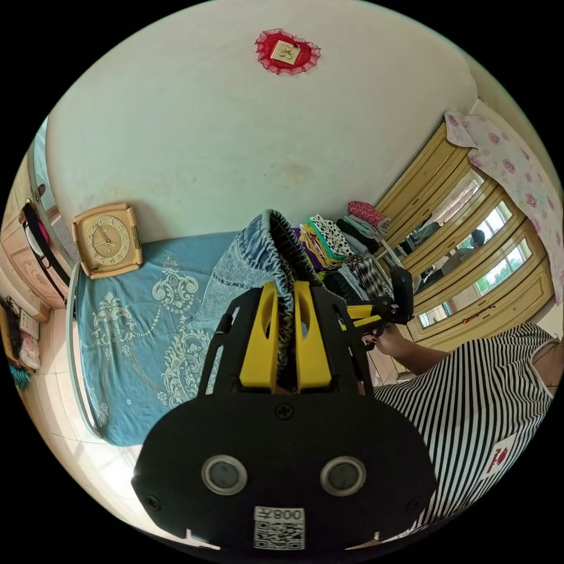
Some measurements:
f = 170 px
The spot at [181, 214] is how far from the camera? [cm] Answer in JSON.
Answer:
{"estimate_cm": 88.7}
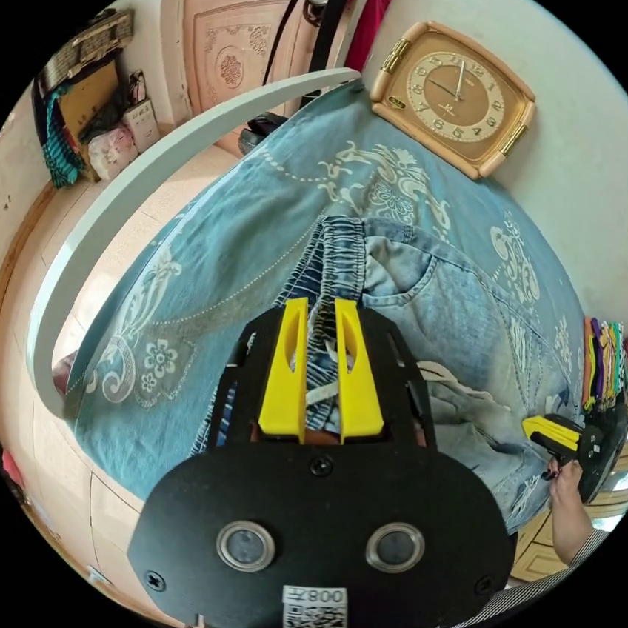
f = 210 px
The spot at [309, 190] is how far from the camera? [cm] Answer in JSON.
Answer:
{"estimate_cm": 30.4}
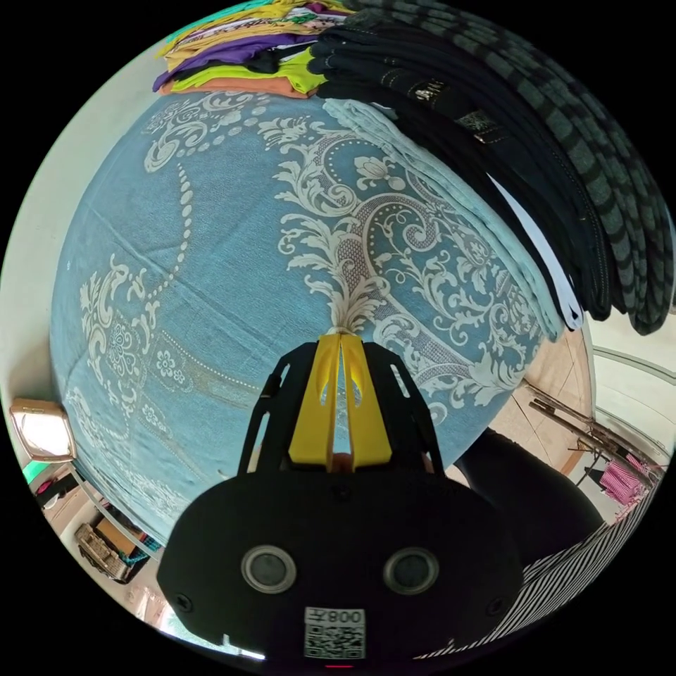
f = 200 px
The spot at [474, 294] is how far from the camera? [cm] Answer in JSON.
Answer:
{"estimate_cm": 24.5}
